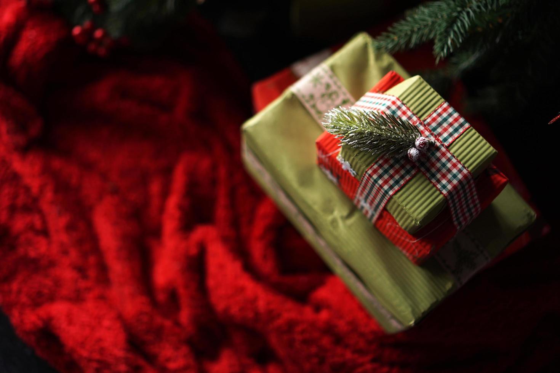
What's the overall length of the stacked gift box at (359, 197) in inches? Round it. 12
How wide should I open the fingers to get around the stacked gift box at (359, 197) in inches? Round it. 9
Kindly provide the distance between the red and white checkered ribbon at (428, 166) and the stacked gift box at (359, 197). Give it in inches. Round it. 4
How far does the pine sprig on gift at (371, 131) extend at its longest in inches? Round it. 3
